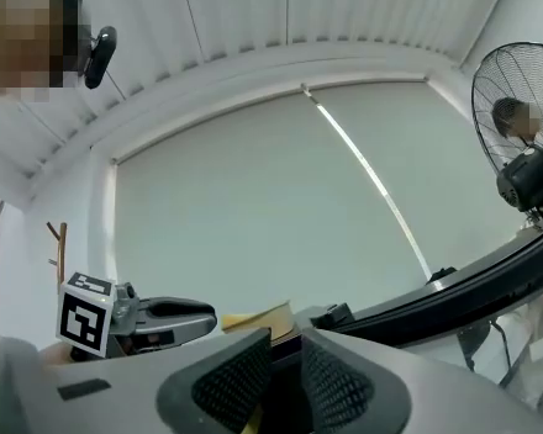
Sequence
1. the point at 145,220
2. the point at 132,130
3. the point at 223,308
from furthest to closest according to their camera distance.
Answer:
the point at 132,130
the point at 145,220
the point at 223,308

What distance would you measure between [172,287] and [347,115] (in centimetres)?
167.2

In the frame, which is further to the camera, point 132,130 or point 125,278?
point 132,130

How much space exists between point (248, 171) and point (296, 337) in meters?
1.06

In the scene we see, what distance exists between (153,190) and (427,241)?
177.5 cm

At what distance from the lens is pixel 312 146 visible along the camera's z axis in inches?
47.38

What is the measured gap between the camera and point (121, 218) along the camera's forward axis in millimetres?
1119

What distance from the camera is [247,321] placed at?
24.8cm

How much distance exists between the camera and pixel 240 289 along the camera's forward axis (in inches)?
34.80

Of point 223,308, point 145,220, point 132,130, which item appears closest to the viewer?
point 223,308

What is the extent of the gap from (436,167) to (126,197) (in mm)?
2263

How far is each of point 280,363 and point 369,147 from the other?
4.498ft

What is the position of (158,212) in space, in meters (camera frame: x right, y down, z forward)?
(-0.710, -0.039, 1.102)

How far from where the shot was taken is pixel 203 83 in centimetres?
127.7

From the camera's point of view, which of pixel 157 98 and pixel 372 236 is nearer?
pixel 372 236

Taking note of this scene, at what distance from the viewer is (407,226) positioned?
3.073 ft

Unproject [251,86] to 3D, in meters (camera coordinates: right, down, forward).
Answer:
(-0.176, -1.037, 1.361)

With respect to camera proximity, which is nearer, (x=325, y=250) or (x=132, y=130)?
(x=325, y=250)

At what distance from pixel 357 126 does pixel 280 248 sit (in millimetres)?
1080

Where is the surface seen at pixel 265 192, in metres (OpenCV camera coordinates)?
(-0.033, -0.140, 1.086)

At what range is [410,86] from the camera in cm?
151.7

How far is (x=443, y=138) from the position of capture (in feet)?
3.94

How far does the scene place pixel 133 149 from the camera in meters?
1.34
